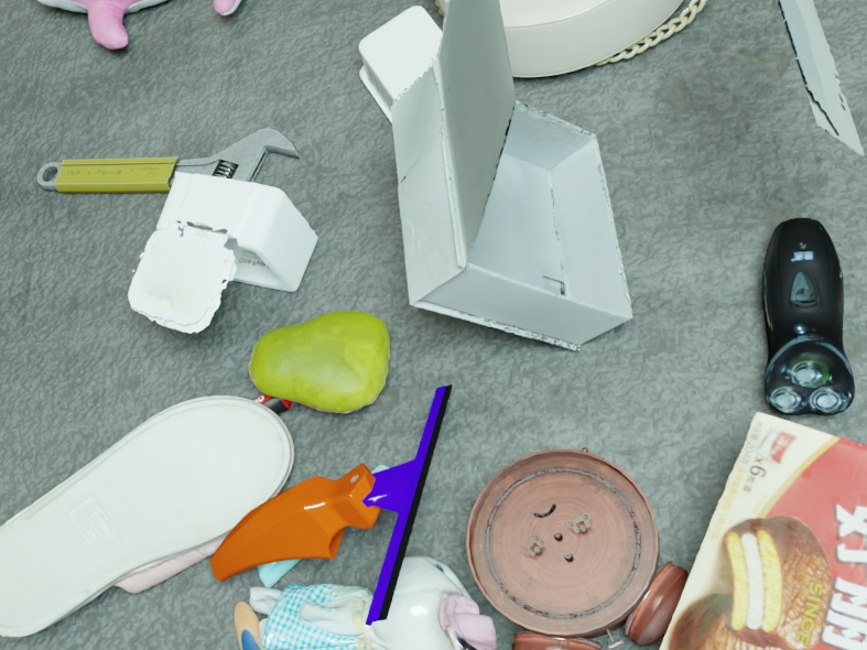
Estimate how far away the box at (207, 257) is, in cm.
81.2
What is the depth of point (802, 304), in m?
0.642
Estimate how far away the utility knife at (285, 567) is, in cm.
75.6
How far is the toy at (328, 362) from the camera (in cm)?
78.2
